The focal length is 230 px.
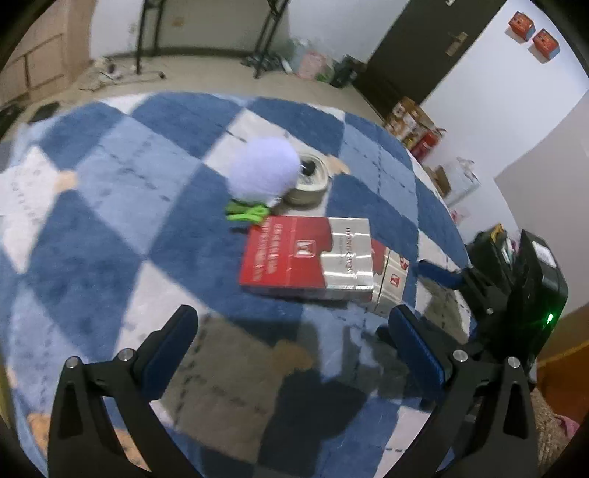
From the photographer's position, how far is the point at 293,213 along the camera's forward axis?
0.190 m

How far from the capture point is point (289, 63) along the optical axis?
130.7cm

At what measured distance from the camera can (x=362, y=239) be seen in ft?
0.453

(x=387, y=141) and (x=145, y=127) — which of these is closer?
(x=145, y=127)

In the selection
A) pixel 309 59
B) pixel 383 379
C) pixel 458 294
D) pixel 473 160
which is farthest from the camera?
pixel 309 59

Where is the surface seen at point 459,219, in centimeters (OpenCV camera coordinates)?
(92.7, -12.1, 100.1)

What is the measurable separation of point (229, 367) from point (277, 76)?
1.652m

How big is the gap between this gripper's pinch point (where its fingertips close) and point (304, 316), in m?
0.036

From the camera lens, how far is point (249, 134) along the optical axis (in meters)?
0.208

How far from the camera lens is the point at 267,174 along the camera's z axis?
0.150 meters

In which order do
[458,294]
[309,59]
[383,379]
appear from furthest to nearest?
[309,59]
[458,294]
[383,379]

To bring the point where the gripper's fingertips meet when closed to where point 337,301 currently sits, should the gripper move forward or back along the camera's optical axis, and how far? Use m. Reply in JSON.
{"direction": "forward", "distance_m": 0.042}

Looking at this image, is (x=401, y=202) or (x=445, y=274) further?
(x=401, y=202)

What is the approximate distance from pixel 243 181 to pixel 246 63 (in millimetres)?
1589

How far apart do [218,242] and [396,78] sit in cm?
186.2

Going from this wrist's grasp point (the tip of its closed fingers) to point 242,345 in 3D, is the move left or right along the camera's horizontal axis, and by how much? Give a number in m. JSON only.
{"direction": "left", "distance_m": 0.033}

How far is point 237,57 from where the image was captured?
48.20 inches

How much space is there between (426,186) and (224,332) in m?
0.349

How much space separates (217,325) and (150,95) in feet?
0.860

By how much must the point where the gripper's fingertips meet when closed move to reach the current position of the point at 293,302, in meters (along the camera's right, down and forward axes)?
(0.001, 0.010, 0.029)

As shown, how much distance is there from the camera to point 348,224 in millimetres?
144

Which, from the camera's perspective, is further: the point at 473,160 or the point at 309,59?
the point at 309,59

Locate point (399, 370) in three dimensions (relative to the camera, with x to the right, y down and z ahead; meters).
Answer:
(0.099, 0.120, 0.168)

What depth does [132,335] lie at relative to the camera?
4.39 inches

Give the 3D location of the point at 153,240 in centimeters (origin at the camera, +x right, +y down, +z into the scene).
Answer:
(-9.9, 0.0, 13.9)

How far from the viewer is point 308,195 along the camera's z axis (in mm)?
180

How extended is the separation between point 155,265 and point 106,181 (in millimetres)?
92
